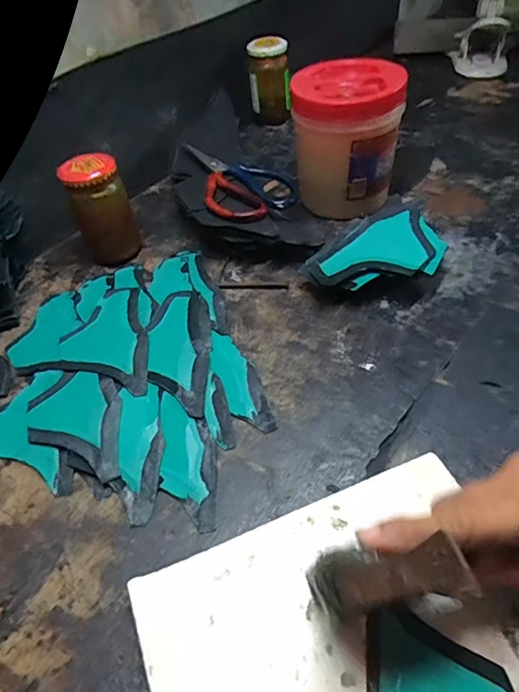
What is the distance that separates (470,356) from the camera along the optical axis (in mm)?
430

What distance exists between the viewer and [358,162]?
534mm

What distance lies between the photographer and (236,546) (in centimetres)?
31.5

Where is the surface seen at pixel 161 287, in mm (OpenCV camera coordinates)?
(-103, -62, 521)

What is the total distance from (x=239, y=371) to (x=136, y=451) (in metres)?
0.112

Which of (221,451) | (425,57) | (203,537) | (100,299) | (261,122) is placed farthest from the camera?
(425,57)

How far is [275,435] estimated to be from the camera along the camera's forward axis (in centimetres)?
39.9

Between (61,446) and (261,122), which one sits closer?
(61,446)

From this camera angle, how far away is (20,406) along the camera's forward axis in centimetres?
43.1

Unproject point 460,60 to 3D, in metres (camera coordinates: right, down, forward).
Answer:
(0.351, -0.497, 0.860)

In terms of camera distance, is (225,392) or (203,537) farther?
(225,392)

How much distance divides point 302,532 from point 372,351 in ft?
0.618

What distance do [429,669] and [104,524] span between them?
22.8cm

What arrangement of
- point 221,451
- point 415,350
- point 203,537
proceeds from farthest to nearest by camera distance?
point 415,350
point 221,451
point 203,537

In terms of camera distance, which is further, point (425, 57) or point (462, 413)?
point (425, 57)

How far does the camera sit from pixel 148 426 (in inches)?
15.60

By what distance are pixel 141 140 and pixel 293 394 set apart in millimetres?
465

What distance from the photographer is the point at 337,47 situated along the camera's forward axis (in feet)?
2.778

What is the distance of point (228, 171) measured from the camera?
59.1cm

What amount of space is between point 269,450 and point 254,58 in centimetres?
59.0

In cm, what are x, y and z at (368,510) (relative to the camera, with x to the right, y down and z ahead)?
(7.2, 10.8, 32.4)

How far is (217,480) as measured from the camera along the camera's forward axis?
0.372 metres

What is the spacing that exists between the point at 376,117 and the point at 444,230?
14.8 centimetres
